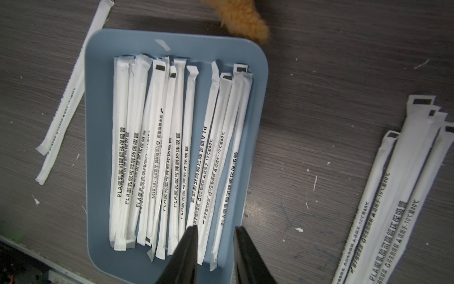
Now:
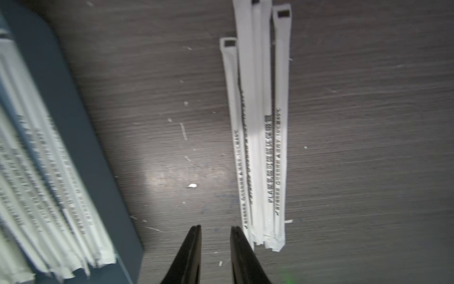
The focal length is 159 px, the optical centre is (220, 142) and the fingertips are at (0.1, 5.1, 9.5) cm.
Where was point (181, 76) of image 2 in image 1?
[335, 142]
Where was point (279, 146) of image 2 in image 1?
[403, 232]
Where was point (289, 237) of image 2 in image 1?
out of view
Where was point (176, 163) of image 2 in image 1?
[295, 205]
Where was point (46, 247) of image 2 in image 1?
[158, 225]
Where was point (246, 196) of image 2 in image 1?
[348, 262]
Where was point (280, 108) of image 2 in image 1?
[418, 200]
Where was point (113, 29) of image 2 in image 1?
[299, 94]
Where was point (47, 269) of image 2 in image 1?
[146, 242]
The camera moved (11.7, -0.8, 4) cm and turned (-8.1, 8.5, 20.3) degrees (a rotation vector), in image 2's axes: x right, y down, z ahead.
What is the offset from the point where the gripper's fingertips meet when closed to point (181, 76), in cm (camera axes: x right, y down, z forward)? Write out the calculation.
Same point in image 1: (335, 142)
Lens distortion: small
Corrected for the turn = (335, 142) rotated by (8.1, -8.5, -20.3) degrees = (295, 87)
Shift in x = 295 - 181 = 114 px
Pixels from centre = 295 - 220 = 75 px
Depth = (focal length × move right - pixels from centre × move ahead) / shift = (159 × 11.7 - 75 × 4) / 114 = (1860.3 - 300) / 114 = 1560.3 / 114 = 13.7 cm
Right of the camera ≈ -3.3 cm
Down from the camera ≈ -5.3 cm
Offset = (right, down, depth) - fingertips = (-3.3, -5.3, 13.7) - (0.1, 5.1, 9.5) = (-3.4, -10.4, 4.2) cm
Would closing now pinch that exact spot? no
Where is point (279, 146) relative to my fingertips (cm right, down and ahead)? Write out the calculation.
Same point in image 1: (403, 232)
Lens distortion: small
Corrected for the turn = (403, 232) rotated by (8.1, -8.5, -20.3) degrees = (363, 143)
Shift in x = 363 - 279 = 84 px
Pixels from centre = 363 - 220 = 143 px
Depth = (focal length × move right - pixels from centre × move ahead) / shift = (159 × 11.7 - 143 × 4) / 84 = (1860.3 - 572) / 84 = 1288.3 / 84 = 15.3 cm
Right of the camera = (x - centre x) × depth / focal length = (279 - 220) × 15.3 / 159 = 5.7 cm
Down from the camera = (y - centre y) × depth / focal length = (146 - 142) × 15.3 / 159 = 0.4 cm
Offset = (right, down, depth) - fingertips = (5.7, 0.4, 15.3) - (0.1, 5.1, 9.5) = (5.6, -4.7, 5.8) cm
Would closing now pinch that exact spot? no
